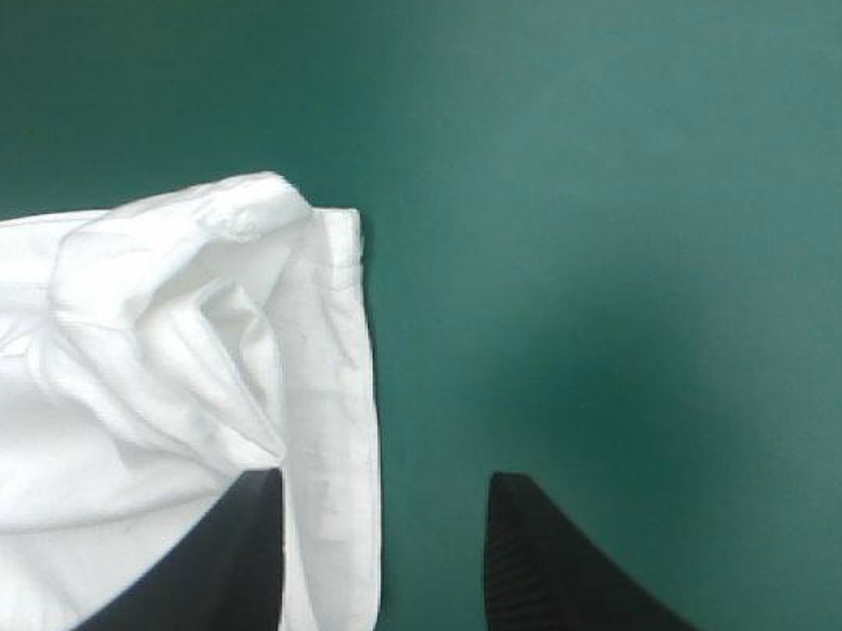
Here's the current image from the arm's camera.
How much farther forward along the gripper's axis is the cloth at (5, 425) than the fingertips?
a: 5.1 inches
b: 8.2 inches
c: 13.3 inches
a
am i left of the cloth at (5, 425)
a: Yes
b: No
b
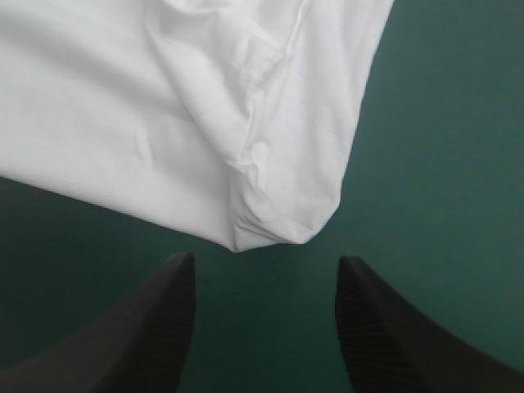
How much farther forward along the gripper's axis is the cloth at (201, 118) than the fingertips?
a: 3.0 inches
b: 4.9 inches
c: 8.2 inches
b
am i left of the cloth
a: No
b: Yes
a
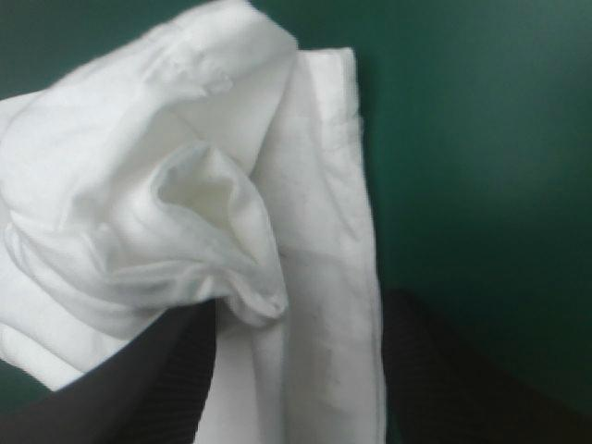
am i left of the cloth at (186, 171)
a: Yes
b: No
b
